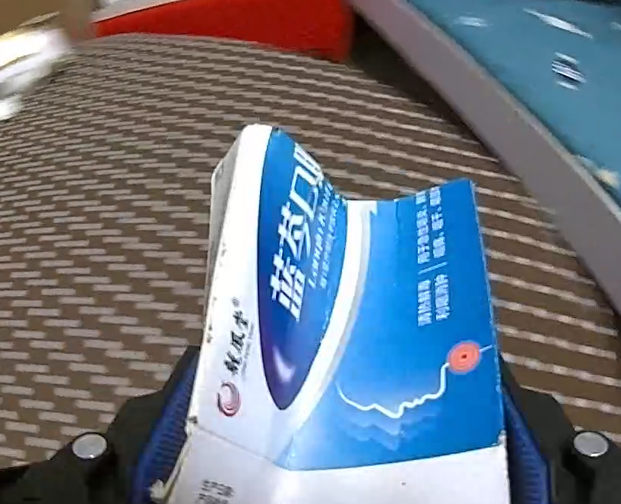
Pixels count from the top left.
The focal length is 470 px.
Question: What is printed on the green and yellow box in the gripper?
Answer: The box is blue and white, with Chinese text.

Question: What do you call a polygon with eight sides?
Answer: A polygon with eight sides is called an octagon.

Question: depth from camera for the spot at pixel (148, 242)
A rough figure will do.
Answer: 20 centimeters.

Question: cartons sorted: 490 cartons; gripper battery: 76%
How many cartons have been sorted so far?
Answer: So far, 490 cartons have been sorted.

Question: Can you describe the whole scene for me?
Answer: A gripper is holding a crumpled cardboard carton with Chinese writing on it. Below is a brown surface with rows of pale dashes, and there is something red at the top. A teal area with a grey border is at the upper right, and a blurry whitish item sits at the left edge.

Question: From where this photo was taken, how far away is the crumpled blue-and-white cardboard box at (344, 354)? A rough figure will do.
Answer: 11 centimeters.

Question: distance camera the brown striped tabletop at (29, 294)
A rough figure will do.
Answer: 18 centimeters.

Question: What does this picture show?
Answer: It shows a dented medicine-style carton held between two gripper fingers above a brown patterned surface.

